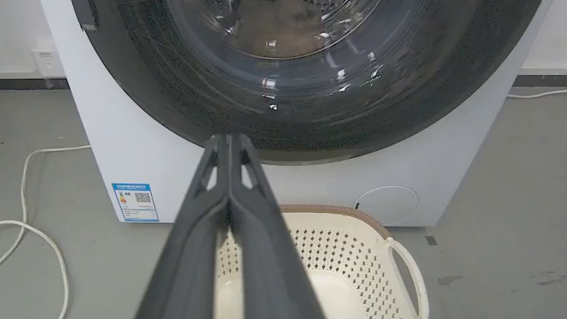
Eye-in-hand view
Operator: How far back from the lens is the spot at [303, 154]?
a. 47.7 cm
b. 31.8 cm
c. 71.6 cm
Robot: a. 47.7 cm
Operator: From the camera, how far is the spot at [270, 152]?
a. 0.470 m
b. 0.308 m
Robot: a. 0.470 m
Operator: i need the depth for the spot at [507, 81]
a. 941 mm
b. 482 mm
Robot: b. 482 mm
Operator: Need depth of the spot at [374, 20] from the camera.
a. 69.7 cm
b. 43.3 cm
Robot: b. 43.3 cm
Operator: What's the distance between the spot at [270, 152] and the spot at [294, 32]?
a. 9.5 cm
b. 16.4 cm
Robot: b. 16.4 cm
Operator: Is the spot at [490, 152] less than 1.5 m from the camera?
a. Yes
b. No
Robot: a. Yes
